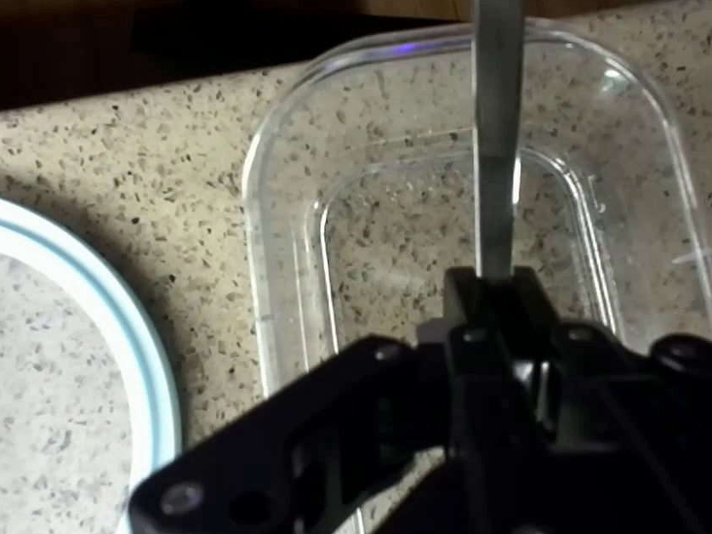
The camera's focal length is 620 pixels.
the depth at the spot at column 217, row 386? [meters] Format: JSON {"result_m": 0.228}
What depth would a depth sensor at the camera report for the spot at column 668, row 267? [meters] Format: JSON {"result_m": 0.230}
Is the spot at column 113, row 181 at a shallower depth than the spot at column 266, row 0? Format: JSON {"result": true}
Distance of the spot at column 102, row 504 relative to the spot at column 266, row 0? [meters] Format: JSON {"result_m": 1.077}
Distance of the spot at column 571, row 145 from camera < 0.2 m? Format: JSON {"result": false}
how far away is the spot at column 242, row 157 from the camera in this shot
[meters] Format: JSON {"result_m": 0.241}
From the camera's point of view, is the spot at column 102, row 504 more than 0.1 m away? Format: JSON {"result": true}
